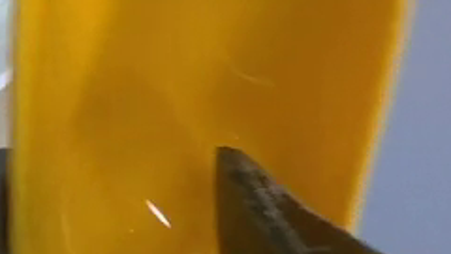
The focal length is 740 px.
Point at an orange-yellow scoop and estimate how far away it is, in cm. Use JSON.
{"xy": [183, 31], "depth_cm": 13.0}
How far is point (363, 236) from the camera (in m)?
0.83
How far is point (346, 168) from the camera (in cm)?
12.3
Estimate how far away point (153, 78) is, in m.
0.13
